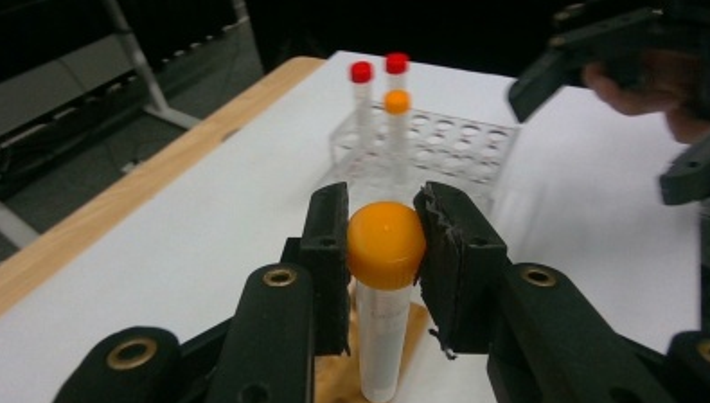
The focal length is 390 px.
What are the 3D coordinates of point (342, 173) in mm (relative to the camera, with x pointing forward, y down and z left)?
(381, -27, 12)

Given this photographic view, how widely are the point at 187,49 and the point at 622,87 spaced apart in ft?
8.21

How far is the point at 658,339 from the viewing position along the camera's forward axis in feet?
0.90

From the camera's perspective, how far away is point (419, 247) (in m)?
0.09

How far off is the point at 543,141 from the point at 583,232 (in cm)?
13.7

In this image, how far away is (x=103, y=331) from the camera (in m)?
0.32

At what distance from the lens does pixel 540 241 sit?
34.4 cm

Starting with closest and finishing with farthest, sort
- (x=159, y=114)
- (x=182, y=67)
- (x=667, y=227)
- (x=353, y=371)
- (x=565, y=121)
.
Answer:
(x=353, y=371)
(x=667, y=227)
(x=565, y=121)
(x=159, y=114)
(x=182, y=67)

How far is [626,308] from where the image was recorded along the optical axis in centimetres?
29.1

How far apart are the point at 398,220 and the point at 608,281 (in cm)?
29.5

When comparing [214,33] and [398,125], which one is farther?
[214,33]

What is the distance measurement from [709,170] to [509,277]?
143 mm

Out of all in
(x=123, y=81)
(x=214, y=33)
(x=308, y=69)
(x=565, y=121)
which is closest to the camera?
(x=565, y=121)

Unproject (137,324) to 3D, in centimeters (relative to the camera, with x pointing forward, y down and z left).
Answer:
(32.1, 10.3, 18.2)

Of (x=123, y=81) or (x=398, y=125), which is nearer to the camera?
(x=398, y=125)

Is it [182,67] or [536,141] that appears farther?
[182,67]

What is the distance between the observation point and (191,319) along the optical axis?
32.0 centimetres

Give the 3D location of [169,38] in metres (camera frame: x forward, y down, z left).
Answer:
(2.183, -0.921, 1.048)

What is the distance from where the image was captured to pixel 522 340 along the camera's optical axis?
60 millimetres

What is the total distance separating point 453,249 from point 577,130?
0.45 meters

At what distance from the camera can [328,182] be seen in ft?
1.41

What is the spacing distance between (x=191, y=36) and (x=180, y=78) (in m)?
0.38

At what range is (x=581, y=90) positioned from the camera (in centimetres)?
50.8
